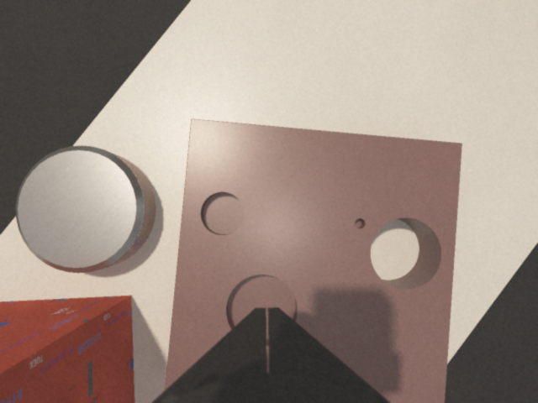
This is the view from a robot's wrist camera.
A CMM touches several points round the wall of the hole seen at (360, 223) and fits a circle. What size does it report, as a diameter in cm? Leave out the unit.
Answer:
0.7
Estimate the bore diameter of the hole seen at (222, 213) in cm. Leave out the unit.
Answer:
2.8
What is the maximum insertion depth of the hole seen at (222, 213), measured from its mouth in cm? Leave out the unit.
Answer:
1.0
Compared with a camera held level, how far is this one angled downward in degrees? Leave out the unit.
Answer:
88
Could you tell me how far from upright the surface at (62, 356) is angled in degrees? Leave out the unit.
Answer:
0
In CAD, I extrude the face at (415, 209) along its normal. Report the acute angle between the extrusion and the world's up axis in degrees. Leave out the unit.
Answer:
0
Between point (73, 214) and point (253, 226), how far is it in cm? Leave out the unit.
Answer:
11.8
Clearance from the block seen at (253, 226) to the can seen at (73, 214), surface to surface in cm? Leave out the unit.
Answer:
2.6
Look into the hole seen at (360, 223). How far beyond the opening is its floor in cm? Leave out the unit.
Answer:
0.9
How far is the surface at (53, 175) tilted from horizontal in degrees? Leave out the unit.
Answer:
0
